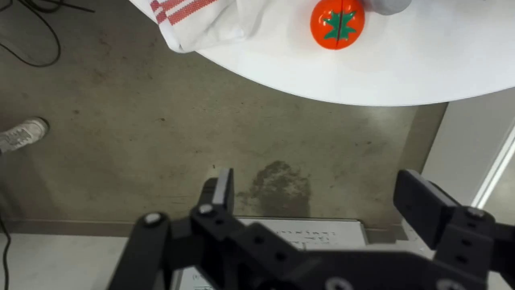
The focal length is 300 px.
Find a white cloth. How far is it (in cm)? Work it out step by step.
Position in the image: (201, 23)
Opposite edges: (159, 26), (254, 26)
Size in the image = 254 - 159 = 95 px
True size: about 10.6 cm
Distance from the camera = focal length * true size / size in the image = 300 * 10.6 / 95 = 33.5 cm
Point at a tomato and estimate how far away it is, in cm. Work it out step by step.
Position in the image: (338, 14)
Opposite edges: (310, 24), (363, 24)
Size in the image = 363 - 310 = 53 px
True size: about 5.8 cm
Distance from the camera = focal length * true size / size in the image = 300 * 5.8 / 53 = 32.8 cm
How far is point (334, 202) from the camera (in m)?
1.584
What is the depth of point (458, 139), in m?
1.177
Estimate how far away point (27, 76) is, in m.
1.199
